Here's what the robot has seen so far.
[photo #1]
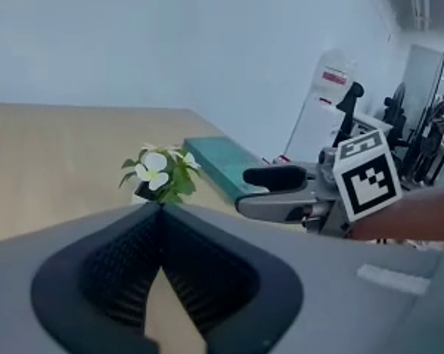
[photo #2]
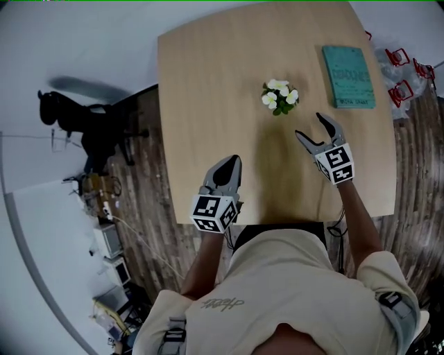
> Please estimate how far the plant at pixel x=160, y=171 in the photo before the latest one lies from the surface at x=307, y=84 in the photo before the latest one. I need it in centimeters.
Straight line: 176.0 cm.
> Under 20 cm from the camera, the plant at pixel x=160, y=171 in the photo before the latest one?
No.
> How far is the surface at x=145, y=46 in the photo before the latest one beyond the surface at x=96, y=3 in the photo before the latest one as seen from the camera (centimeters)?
Around 21.4 cm deeper.
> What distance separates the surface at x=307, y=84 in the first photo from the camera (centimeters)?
It's about 172.7 cm away.
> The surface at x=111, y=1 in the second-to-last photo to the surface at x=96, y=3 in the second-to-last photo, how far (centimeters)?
Straight line: 5.5 cm.
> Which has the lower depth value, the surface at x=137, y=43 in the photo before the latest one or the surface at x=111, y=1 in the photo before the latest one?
The surface at x=111, y=1 in the photo before the latest one is nearer.
